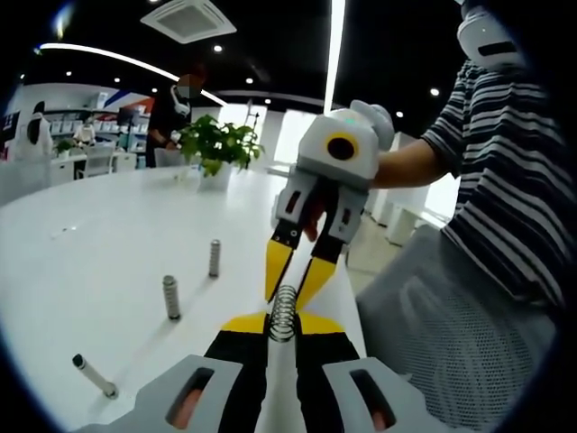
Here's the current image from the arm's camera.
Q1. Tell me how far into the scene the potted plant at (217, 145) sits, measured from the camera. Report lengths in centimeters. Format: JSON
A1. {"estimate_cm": 71.8}

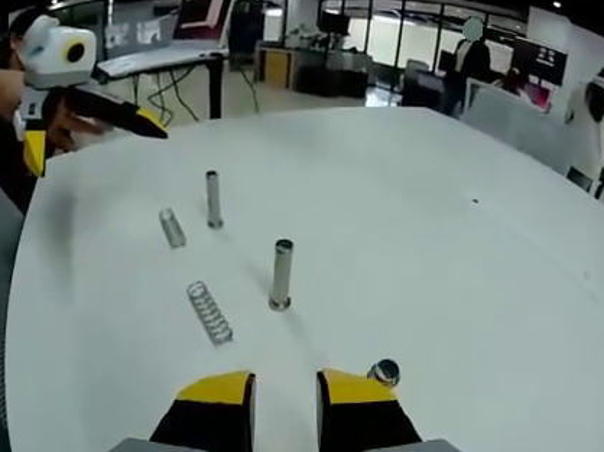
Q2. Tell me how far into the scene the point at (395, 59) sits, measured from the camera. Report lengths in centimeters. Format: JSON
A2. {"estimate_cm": 493.3}

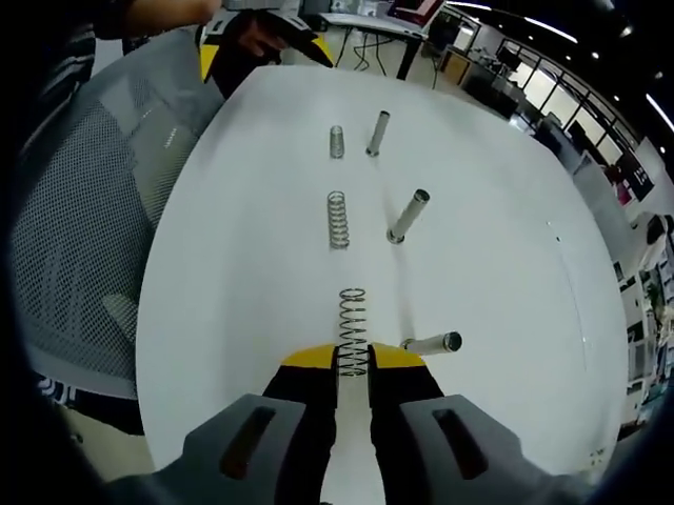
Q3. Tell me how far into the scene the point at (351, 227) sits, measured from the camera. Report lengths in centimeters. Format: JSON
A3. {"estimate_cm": 19.4}

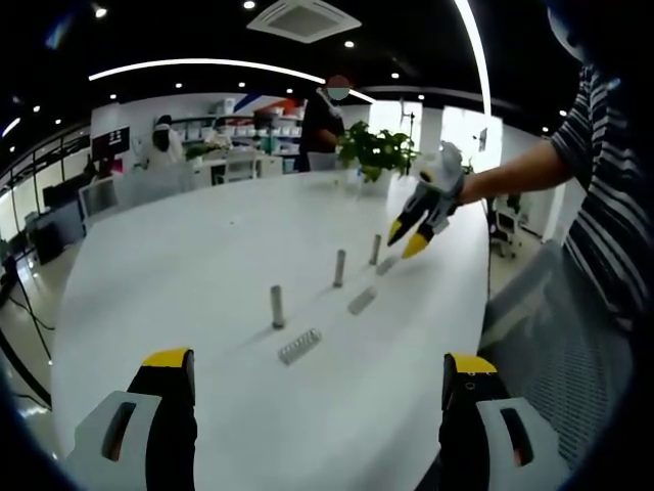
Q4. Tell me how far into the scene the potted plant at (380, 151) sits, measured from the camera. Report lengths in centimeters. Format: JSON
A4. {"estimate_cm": 80.9}

